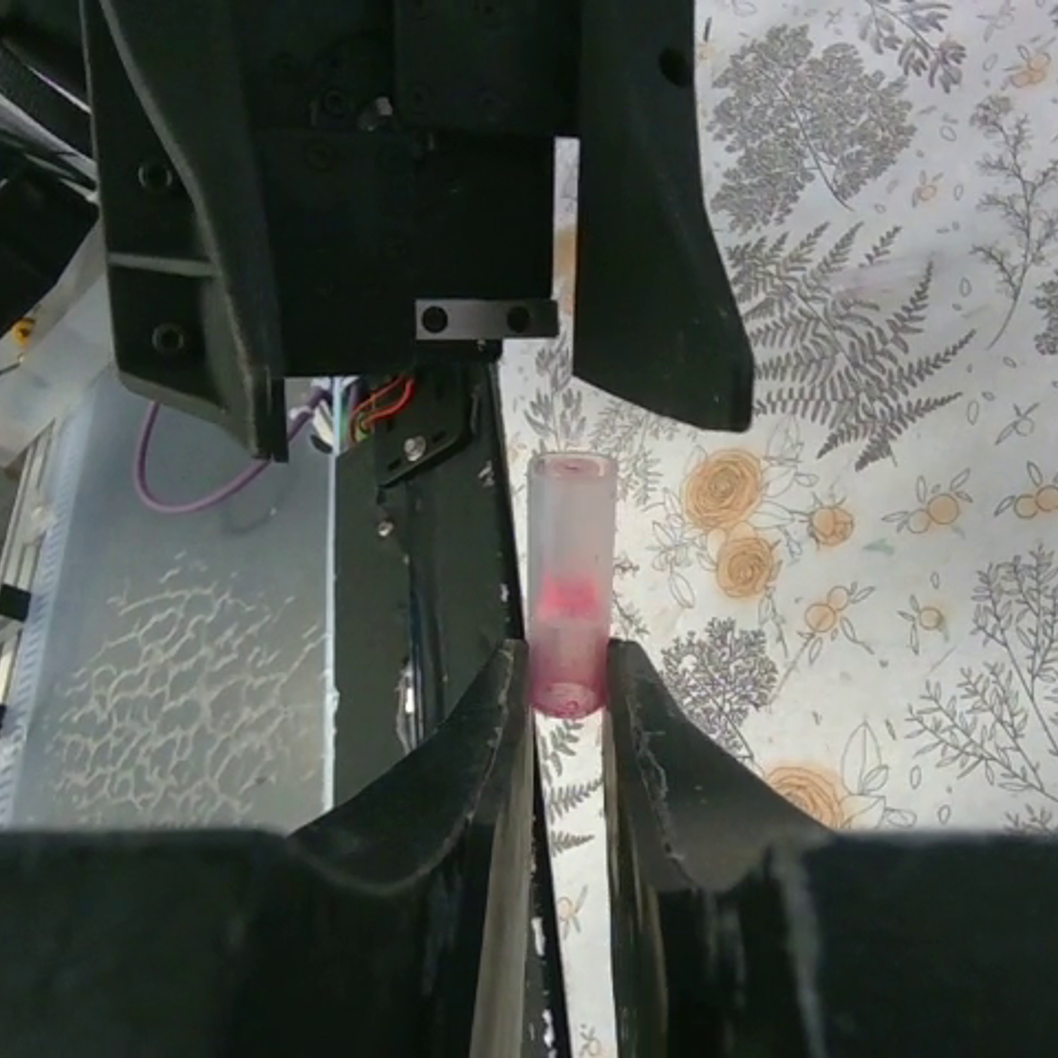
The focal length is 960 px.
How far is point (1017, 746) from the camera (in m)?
0.31
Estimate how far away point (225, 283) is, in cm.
13.5
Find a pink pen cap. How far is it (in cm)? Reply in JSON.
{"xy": [571, 474], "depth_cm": 13.0}
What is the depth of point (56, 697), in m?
0.71
